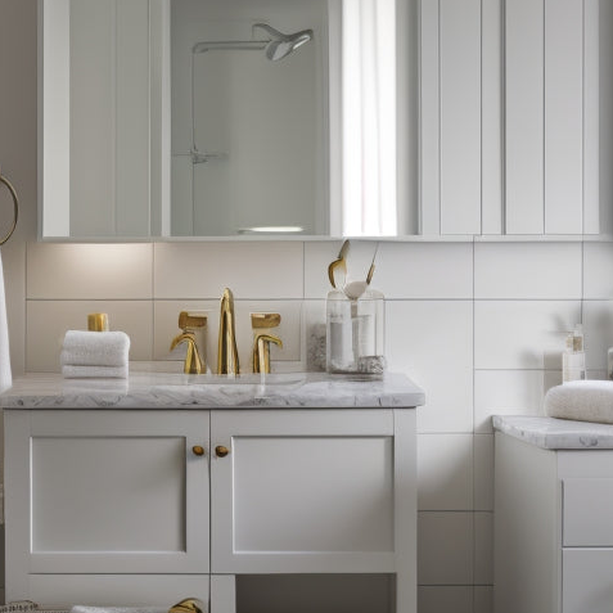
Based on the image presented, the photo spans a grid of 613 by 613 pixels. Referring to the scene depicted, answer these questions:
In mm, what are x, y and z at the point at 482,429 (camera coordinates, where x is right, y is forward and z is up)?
(420, 2435, -296)

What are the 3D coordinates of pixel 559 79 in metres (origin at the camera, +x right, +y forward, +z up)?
(0.58, 2.42, 0.52)

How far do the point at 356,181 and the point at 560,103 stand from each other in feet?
1.66

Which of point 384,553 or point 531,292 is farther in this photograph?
point 531,292

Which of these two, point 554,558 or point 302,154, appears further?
point 302,154

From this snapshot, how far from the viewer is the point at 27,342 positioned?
239 cm

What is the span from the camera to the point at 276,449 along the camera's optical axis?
6.54 ft

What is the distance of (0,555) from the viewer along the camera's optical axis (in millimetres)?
2339

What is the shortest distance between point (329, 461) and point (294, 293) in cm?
55

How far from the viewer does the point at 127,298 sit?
94.8 inches

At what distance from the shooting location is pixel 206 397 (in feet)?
6.44

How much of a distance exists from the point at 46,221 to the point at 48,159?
138 mm

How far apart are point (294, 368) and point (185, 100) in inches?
26.4

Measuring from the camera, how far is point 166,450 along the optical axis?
1.98 metres

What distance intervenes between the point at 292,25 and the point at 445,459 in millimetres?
1077

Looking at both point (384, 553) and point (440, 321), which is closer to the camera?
point (384, 553)

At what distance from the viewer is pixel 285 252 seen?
2.42 m

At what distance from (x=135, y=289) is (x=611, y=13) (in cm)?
128

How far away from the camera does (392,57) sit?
2.40m

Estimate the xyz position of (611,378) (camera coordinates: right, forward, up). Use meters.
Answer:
(0.71, 2.41, -0.17)

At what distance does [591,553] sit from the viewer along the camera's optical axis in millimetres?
1882
